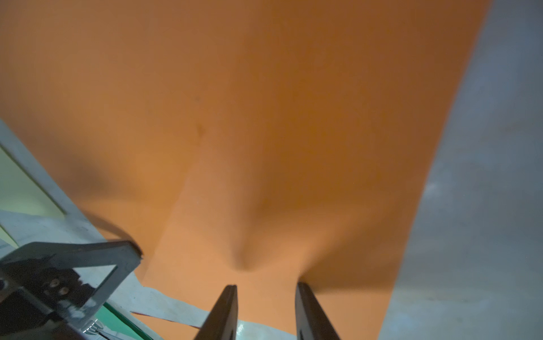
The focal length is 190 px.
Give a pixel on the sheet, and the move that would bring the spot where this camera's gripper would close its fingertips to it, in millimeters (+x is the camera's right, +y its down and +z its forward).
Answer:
(265, 103), offset (-1, -71, -41)

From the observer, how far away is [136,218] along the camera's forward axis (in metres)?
0.118

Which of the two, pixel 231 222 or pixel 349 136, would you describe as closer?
pixel 349 136

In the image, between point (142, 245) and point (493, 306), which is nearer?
point (493, 306)

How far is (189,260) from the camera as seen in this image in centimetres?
12.4

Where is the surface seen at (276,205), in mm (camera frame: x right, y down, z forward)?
(3, 10, 73)

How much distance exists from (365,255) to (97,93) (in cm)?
11.5

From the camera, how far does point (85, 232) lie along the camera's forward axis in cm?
16.2

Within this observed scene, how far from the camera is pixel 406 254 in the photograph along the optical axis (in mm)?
65

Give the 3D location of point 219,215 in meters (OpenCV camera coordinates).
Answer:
(-0.022, 0.016, 0.087)

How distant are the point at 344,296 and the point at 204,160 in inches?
3.32

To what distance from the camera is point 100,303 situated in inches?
5.15

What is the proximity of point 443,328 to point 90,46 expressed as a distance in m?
0.165

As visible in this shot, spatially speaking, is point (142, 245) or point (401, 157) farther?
point (142, 245)

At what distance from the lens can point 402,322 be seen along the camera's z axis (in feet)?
0.282

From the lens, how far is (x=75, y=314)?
0.126 meters

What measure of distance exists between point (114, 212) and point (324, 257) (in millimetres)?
132

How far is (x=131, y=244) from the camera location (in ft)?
0.444
